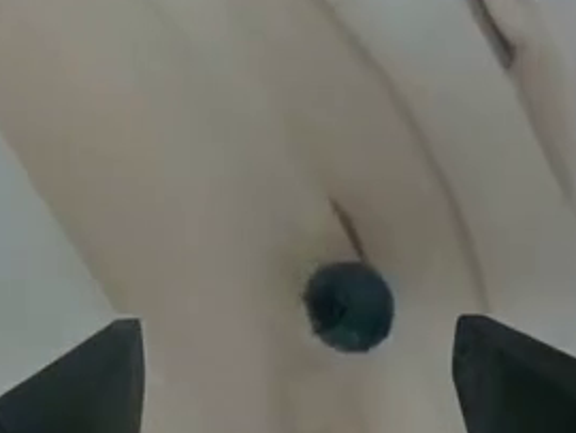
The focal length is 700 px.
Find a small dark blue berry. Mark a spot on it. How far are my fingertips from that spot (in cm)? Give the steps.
Where the fingertips would meet: pixel (301, 340), depth ≈ 10.9 cm
Small dark blue berry: pixel (350, 306), depth ≈ 11.6 cm
Ahead = object depth − fingertip depth = 11.6 − 10.9 = 0.7 cm
Right of the fingertips ≈ 0.9 cm
Down from the fingertips ≈ -0.5 cm
Distance = √(ahead² + right² + down²) = √(0.7² + 0.9² + (-0.5)²) = 1.2 cm
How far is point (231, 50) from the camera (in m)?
0.114
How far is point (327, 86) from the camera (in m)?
0.116
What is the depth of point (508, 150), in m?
0.117
